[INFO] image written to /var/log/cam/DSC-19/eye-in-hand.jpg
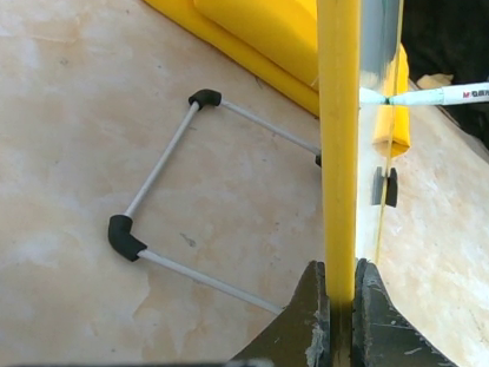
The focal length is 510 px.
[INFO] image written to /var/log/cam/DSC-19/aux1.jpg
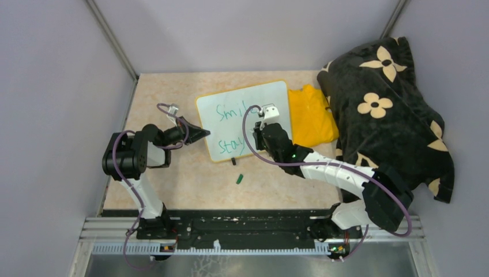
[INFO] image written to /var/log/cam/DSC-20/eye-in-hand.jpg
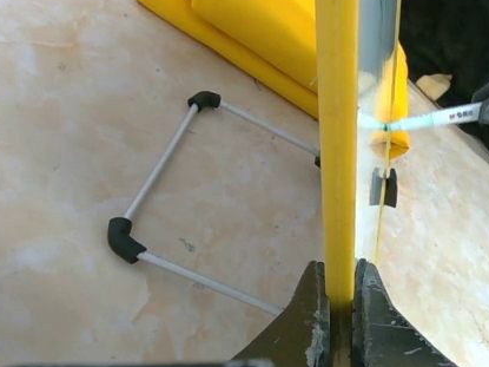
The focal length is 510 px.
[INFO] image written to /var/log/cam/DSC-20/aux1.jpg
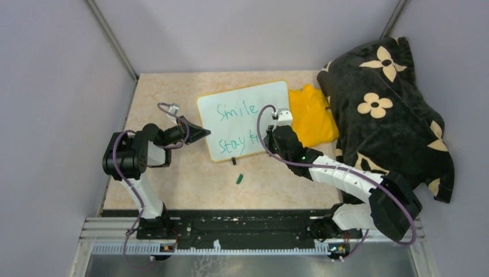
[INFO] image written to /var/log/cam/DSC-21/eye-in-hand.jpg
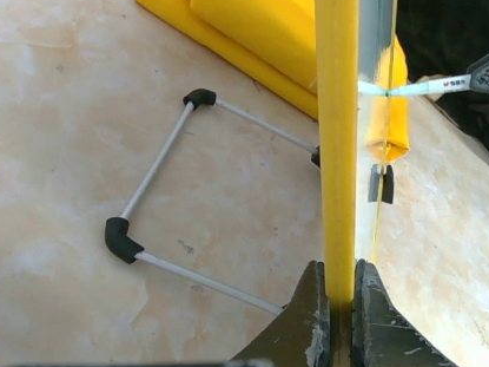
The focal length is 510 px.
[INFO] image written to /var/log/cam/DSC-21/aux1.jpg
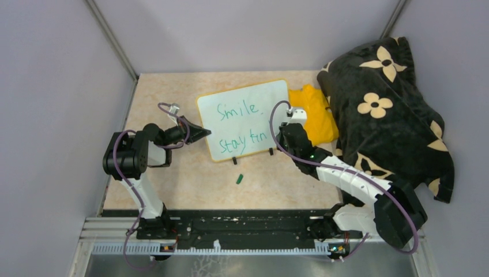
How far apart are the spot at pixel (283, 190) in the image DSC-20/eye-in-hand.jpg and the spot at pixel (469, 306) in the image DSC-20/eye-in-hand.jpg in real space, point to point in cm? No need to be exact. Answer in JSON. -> {"answer_cm": 18}
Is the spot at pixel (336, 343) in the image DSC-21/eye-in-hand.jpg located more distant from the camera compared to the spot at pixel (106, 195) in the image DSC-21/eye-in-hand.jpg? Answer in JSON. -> {"answer": false}
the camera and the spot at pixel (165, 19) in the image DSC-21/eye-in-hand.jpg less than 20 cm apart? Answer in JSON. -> {"answer": false}
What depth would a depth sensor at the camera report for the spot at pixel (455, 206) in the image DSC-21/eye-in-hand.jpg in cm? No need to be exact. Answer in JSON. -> {"answer_cm": 48}
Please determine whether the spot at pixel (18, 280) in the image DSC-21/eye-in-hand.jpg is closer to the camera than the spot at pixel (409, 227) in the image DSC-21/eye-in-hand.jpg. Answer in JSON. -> {"answer": true}
